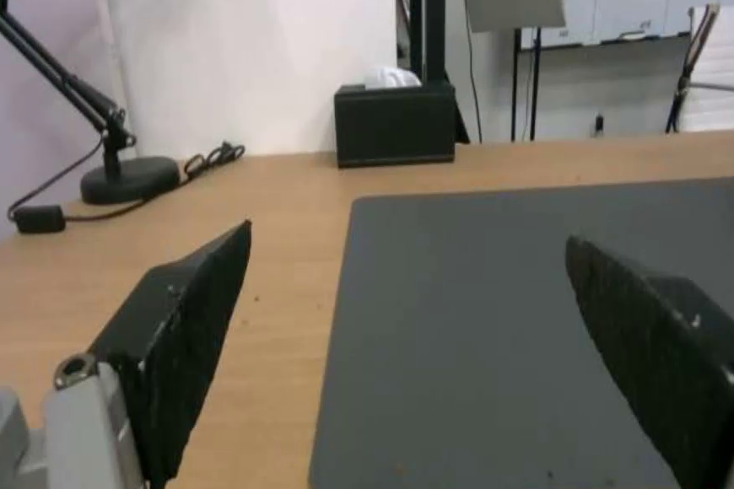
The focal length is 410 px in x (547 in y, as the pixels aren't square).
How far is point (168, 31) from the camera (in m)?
0.778
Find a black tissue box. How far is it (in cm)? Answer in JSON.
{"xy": [388, 126], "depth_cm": 68.7}
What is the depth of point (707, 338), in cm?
7.8
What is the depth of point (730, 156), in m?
0.646
